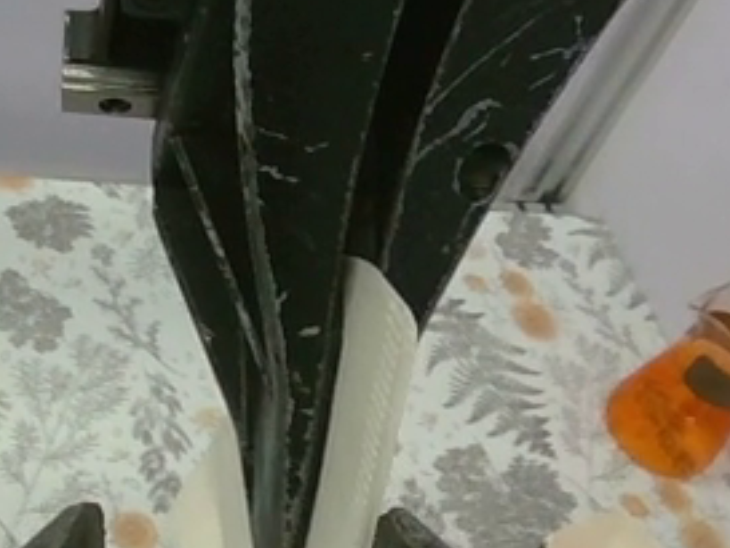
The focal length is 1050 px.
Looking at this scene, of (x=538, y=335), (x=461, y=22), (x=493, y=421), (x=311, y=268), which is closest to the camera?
(x=461, y=22)

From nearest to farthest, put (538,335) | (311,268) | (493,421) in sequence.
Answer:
1. (311,268)
2. (493,421)
3. (538,335)

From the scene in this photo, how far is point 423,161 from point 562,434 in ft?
2.18

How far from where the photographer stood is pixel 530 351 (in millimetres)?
836

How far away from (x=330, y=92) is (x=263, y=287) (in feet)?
0.11

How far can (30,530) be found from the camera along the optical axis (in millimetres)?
576

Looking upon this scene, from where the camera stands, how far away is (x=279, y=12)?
129 millimetres

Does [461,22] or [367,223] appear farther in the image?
[367,223]

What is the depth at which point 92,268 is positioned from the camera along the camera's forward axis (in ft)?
2.41

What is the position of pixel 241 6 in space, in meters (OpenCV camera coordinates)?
(-0.015, -0.032, 0.129)

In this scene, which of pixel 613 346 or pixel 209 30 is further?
pixel 613 346

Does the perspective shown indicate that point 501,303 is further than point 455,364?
Yes

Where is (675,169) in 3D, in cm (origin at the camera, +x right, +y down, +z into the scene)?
(25.3, -8.3, 91.3)

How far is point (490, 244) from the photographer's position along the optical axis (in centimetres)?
91.5

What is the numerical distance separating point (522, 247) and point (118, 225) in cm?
35.2

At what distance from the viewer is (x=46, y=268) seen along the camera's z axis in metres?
0.72

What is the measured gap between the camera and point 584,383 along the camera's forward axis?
32.80 inches

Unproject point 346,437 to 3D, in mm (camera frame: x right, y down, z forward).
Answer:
(-3, 25, 162)

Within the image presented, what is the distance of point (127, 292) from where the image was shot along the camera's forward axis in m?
0.73

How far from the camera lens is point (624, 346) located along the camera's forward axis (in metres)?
0.88

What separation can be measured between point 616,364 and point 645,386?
6.8 cm

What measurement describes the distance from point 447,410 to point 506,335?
4.25 inches

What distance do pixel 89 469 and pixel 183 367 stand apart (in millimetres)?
108
